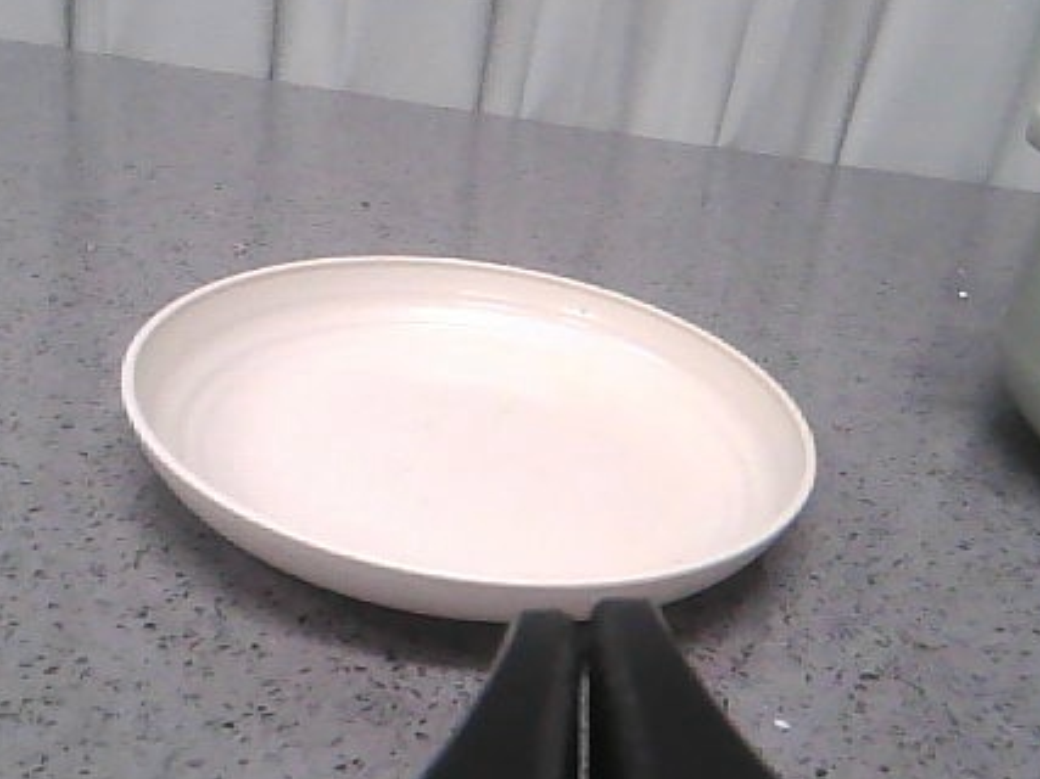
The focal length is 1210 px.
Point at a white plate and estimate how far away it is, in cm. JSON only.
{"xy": [427, 434], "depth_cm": 36.0}
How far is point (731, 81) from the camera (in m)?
0.78
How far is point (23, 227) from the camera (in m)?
0.47
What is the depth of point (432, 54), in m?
0.76
